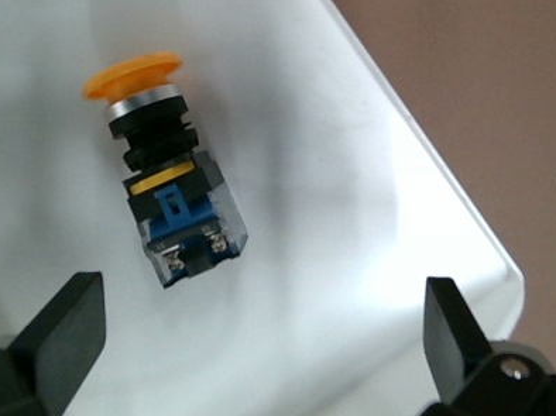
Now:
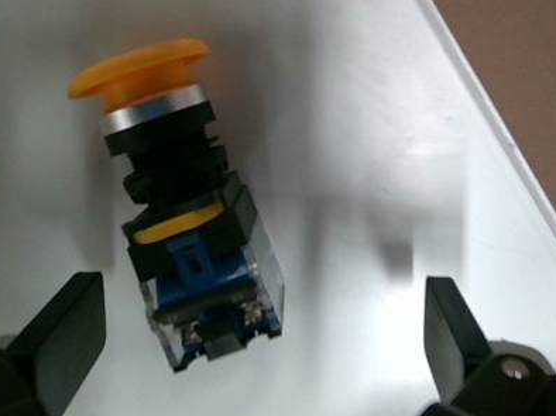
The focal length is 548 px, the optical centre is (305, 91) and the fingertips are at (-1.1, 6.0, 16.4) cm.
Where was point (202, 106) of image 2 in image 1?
[177, 98]
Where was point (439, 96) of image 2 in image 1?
[356, 87]
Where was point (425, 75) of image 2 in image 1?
[344, 72]
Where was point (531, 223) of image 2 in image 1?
[434, 177]
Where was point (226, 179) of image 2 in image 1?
[197, 150]
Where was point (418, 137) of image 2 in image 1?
[343, 118]
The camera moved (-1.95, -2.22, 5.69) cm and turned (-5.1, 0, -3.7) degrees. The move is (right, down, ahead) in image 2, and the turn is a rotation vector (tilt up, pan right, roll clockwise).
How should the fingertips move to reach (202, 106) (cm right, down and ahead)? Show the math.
Same point in image 1: (177, 98)
Lens distortion: small
Corrected for the turn = (177, 98) rotated by (5.1, 0, 3.7) degrees = (178, 41)
Parallax in y = 41 − 106 = -65 px
Pixels from centre = 41 − 91 = -50 px
Depth = (focal length × move down − pixels from centre × move ahead) ÷ parallax = (548 × (-2.22) − (-50) × 5.69) ÷ (-65) = (-1216.56 − (-284.5)) ÷ (-65) = -932.06 ÷ (-65) = 14.3 cm
Right of the camera = (x − centre x) × depth ÷ focal length = (202 − 305) × 14.3 ÷ 548 = -2.7 cm
Down from the camera = (y − centre y) × depth ÷ focal length = (106 − 91) × 14.3 ÷ 548 = 0.4 cm
Offset = (right, down, depth) − fingertips = (-2.7, 0.4, 14.3) − (-1.1, 6.0, 16.4) = (-1.6, -5.6, -2.1) cm
Between the fingers? no
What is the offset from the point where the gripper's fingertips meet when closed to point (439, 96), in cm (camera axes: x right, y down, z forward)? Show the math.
Same point in image 1: (356, 87)
Lens distortion: small
Corrected for the turn = (356, 87) rotated by (5.1, 0, 3.7) degrees = (358, 41)
Parallax in x = 358 − 439 = -81 px
Pixels from centre = 358 − 305 = 53 px
Depth = (focal length × move right − pixels from centre × move ahead) ÷ parallax = (548 × (-1.95) − 53 × 5.69) ÷ (-81) = (-1068.6 − 301.57) ÷ (-81) = -1370.17 ÷ (-81) = 16.9 cm
Right of the camera = (x − centre x) × depth ÷ focal length = (439 − 305) × 16.9 ÷ 548 = 4.1 cm
Down from the camera = (y − centre y) × depth ÷ focal length = (96 − 91) × 16.9 ÷ 548 = 0.2 cm
Offset = (right, down, depth) − fingertips = (4.1, 0.2, 16.9) − (-1.1, 6.0, 16.4) = (5.2, -5.8, 0.5) cm
Between the fingers? no
